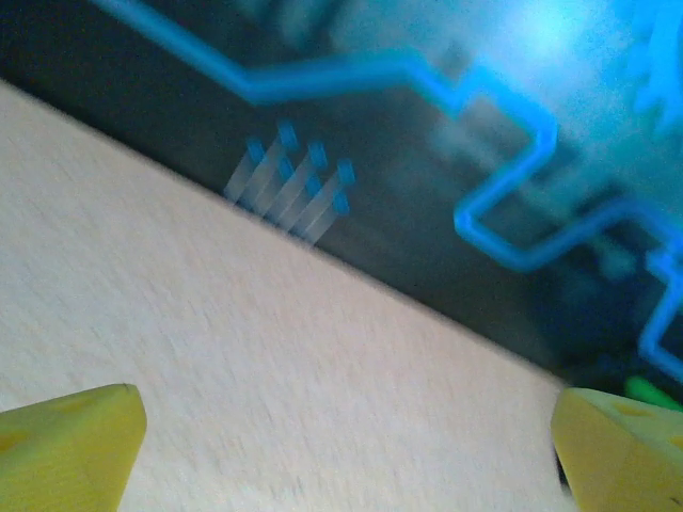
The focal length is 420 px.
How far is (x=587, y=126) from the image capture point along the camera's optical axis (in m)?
0.379

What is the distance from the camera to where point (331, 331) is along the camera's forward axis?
19.27 inches

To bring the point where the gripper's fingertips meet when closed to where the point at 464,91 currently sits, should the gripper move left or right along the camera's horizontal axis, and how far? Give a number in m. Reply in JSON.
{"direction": "right", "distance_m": 0.110}

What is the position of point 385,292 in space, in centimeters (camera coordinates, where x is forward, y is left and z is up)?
(57.5, -6.1, -5.2)

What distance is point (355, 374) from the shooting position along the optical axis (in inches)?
18.77

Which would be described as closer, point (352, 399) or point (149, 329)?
point (149, 329)

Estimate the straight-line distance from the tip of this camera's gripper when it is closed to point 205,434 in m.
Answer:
0.314

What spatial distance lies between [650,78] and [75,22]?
0.507 metres

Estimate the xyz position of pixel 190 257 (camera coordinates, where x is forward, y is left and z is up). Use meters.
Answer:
(0.437, 0.159, -0.002)

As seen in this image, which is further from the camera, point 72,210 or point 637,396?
point 637,396

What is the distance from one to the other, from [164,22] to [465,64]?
268mm

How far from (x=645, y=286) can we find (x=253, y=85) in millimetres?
520

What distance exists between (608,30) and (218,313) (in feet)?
1.382

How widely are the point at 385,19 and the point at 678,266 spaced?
0.439m

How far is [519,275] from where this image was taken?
532mm

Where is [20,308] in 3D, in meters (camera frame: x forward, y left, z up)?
(0.329, 0.257, -0.043)

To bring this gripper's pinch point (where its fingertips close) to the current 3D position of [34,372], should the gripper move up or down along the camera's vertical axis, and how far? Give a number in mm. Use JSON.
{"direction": "down", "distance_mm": 55}

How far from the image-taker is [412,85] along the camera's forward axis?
375 mm

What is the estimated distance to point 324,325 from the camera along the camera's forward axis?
0.488 meters

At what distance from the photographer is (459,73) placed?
1.184 feet

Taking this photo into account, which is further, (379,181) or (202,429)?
(379,181)

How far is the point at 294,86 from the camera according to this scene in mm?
391

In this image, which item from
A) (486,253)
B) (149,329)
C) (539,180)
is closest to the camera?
(149,329)

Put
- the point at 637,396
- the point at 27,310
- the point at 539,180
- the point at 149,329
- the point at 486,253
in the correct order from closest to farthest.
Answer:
1. the point at 27,310
2. the point at 149,329
3. the point at 539,180
4. the point at 486,253
5. the point at 637,396

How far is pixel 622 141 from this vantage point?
38.5cm

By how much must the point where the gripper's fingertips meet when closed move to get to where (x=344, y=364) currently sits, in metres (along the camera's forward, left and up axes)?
(0.383, -0.002, -0.090)

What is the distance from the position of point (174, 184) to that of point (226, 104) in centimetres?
11.9
